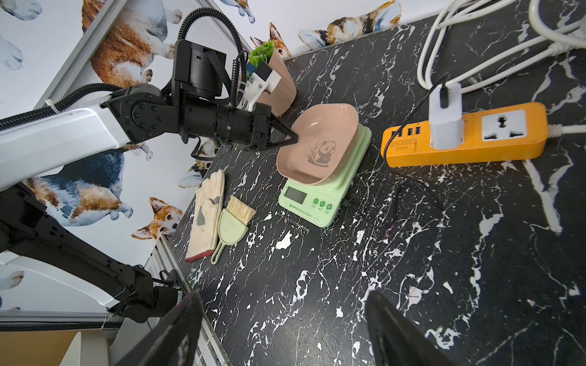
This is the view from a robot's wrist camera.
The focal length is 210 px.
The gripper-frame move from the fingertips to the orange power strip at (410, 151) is seventeen centimetres to the right, zero centimetres up and twenty-one centimetres forward.
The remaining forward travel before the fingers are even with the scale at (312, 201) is twenty-four centimetres.
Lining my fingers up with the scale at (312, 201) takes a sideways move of five centimetres to the right.
